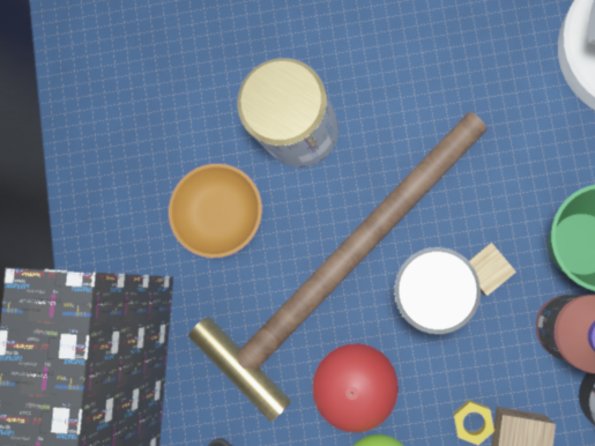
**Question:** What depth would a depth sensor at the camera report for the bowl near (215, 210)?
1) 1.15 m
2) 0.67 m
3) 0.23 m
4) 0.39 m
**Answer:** 2

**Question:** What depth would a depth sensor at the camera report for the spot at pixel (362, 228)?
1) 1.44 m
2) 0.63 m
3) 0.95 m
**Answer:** 2

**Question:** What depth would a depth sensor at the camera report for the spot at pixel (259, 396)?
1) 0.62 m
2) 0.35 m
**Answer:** 1

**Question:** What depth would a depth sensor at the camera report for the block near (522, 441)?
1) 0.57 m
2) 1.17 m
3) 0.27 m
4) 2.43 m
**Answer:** 1

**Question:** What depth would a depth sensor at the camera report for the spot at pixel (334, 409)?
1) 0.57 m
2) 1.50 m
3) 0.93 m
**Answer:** 1

